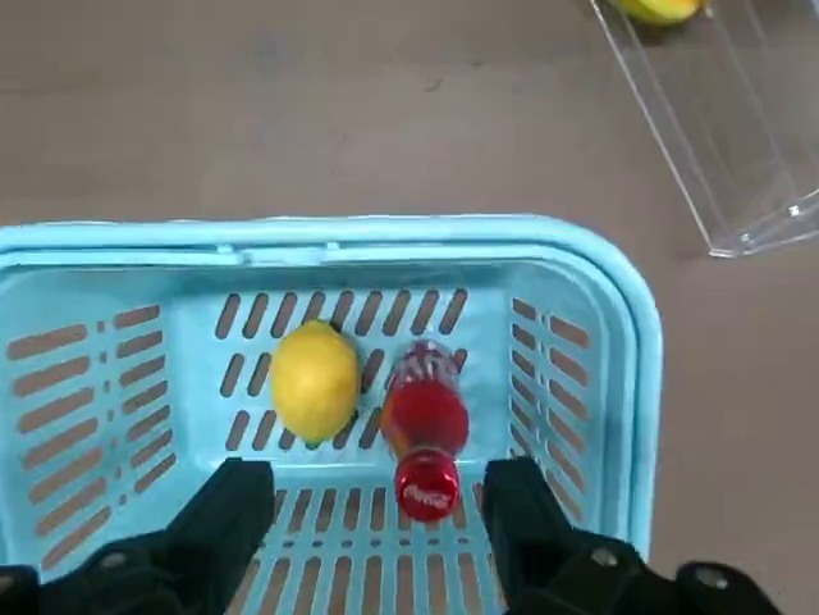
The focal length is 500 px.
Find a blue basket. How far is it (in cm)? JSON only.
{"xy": [141, 329], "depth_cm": 34.1}
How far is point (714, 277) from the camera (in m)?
0.382
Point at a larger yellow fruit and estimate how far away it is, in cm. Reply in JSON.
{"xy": [314, 365], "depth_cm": 33.7}
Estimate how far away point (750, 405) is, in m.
0.400
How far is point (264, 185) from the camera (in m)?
0.369
